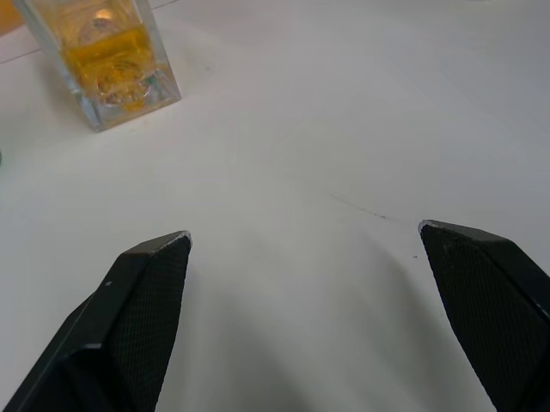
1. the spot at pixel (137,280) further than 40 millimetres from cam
Yep
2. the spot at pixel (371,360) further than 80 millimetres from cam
Yep
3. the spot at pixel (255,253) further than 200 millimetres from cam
Nope
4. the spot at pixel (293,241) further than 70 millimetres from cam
Yep
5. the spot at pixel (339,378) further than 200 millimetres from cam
Nope
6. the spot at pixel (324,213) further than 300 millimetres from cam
Nope
